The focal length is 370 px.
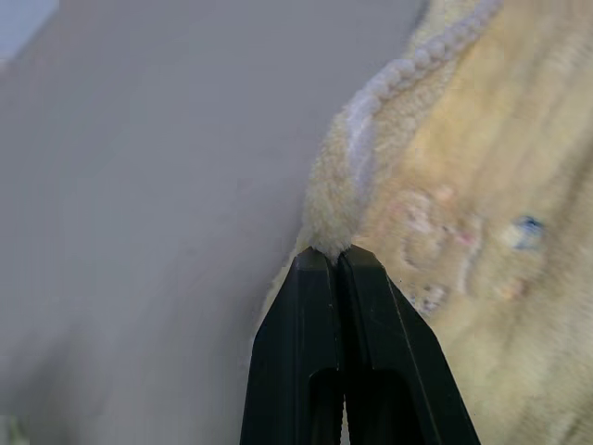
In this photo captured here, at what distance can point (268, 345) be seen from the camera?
0.07 m

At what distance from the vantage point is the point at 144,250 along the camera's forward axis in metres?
0.22

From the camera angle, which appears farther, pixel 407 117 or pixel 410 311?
pixel 407 117

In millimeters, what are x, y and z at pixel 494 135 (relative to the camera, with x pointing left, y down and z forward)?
(-65, -29, 119)

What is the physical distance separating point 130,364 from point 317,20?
0.23m

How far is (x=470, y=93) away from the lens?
121 millimetres

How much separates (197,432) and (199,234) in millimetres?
97

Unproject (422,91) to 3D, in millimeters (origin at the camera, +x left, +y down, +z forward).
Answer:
(-40, -43, 117)

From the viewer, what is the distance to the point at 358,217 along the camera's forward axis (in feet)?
0.28

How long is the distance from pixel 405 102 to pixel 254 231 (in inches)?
3.90

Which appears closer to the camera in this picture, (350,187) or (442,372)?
(442,372)

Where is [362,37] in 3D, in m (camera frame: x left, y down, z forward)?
(-0.038, -0.109, 0.211)

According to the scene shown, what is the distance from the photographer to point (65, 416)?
188mm

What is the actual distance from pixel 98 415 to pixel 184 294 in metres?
0.07

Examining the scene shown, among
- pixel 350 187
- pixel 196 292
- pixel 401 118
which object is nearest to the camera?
pixel 350 187

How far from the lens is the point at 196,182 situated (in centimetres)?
22.4

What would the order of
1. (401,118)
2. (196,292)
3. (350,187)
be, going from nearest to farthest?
(350,187)
(401,118)
(196,292)

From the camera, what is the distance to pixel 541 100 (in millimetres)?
121

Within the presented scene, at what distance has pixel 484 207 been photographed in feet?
0.37

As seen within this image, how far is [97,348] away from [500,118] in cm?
22.1

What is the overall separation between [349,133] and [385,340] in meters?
0.05

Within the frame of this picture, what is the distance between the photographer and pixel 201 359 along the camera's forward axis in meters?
0.17

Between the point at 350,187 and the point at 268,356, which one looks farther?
the point at 350,187
